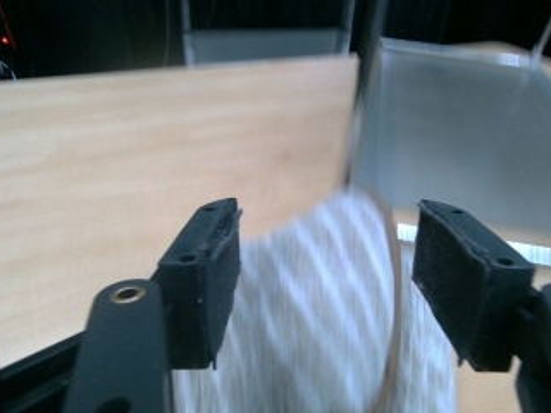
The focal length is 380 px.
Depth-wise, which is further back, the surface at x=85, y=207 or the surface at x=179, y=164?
the surface at x=179, y=164
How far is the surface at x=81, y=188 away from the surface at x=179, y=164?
7 centimetres
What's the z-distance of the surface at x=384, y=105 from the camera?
42 centimetres
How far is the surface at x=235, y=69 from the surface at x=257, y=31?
142 centimetres
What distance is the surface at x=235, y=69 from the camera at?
49 centimetres
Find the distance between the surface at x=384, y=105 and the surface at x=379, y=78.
9 centimetres
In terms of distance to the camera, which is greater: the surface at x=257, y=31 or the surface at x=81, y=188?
the surface at x=257, y=31
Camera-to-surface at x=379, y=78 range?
49 centimetres
